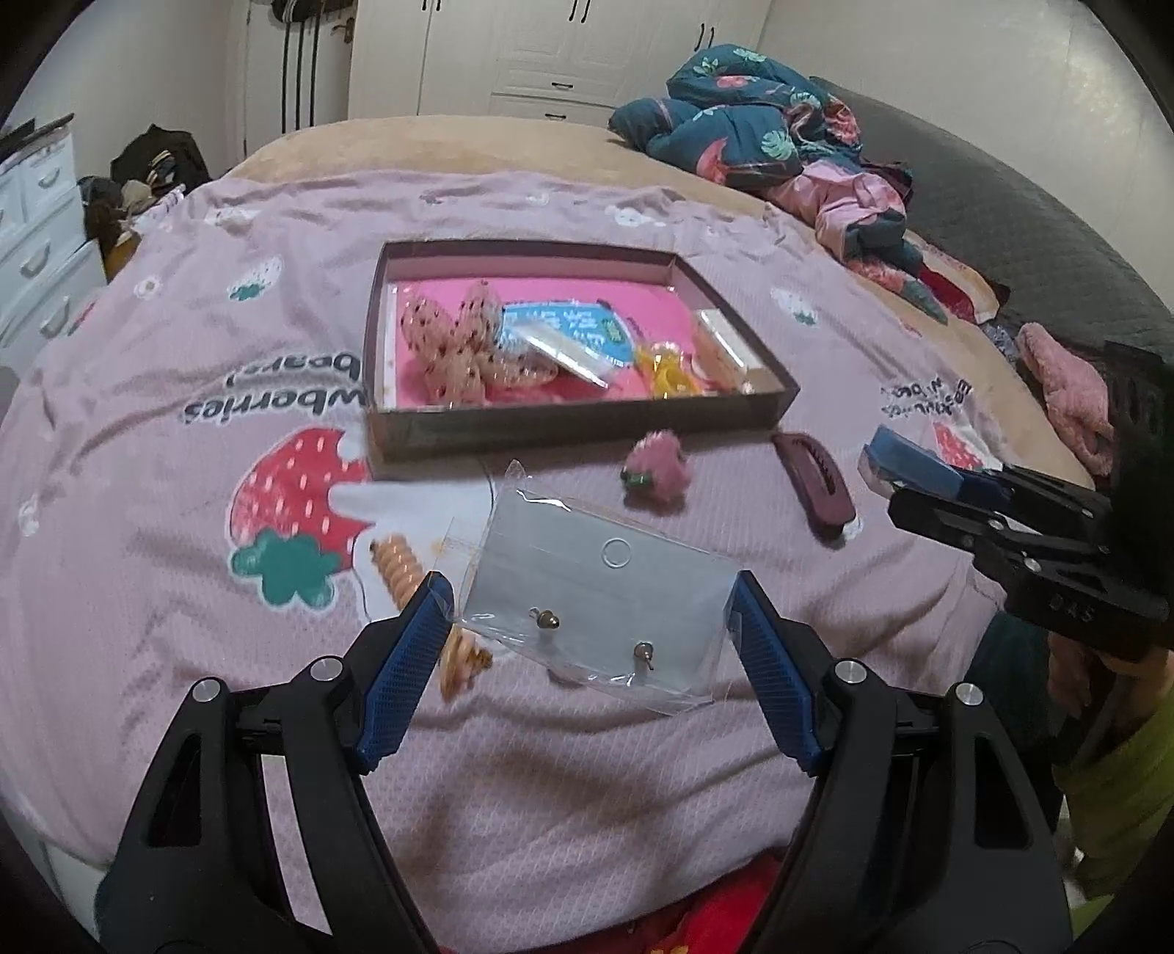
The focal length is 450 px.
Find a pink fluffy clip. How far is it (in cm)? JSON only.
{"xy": [654, 468], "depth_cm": 24.2}
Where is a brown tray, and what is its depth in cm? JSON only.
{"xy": [401, 432], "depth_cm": 22.6}
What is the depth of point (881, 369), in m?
0.45
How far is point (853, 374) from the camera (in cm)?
42.2
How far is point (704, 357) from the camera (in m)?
0.35
